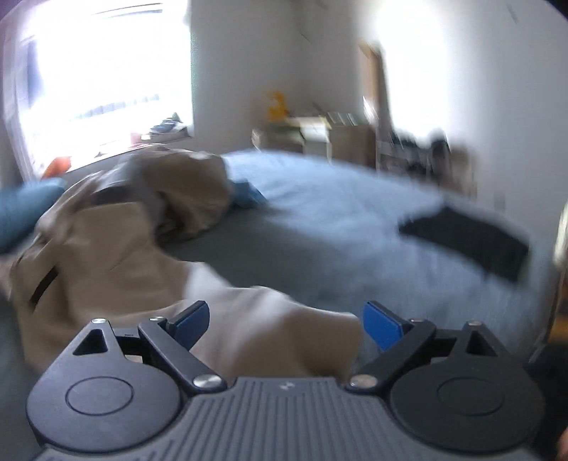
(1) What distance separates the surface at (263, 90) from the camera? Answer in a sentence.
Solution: The depth is 87.7 inches.
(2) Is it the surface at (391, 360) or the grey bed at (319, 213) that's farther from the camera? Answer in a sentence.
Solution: The grey bed at (319, 213) lies farther out.
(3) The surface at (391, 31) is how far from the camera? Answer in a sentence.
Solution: The surface at (391, 31) sits about 56.6 inches away.
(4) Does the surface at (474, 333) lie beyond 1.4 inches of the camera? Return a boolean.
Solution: True
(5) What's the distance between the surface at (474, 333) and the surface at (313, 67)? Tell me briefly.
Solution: About 110.8 inches apart.
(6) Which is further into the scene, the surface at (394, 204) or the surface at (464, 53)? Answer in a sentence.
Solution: That's the surface at (464, 53).
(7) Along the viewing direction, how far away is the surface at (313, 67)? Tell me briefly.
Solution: Looks like 87.8 inches.
